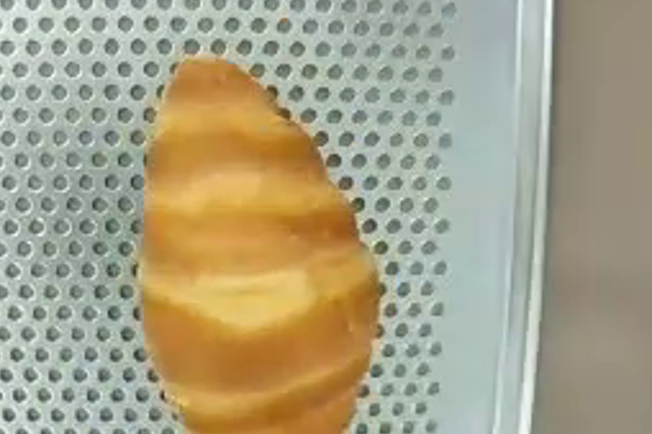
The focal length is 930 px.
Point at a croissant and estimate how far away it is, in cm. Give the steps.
Position in the image: (260, 288)
Edge pixels: (140, 287), (378, 302)
Apparent span = sqrt((378 - 140)^2 + (302 - 287)^2) = 238 px
True span ≈ 6.7 cm
Distance = focal length * true span / apparent span = 930 * 6.7 / 238 = 26.2 cm
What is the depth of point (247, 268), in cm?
24.6
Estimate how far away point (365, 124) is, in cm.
29.0
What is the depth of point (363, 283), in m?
0.261
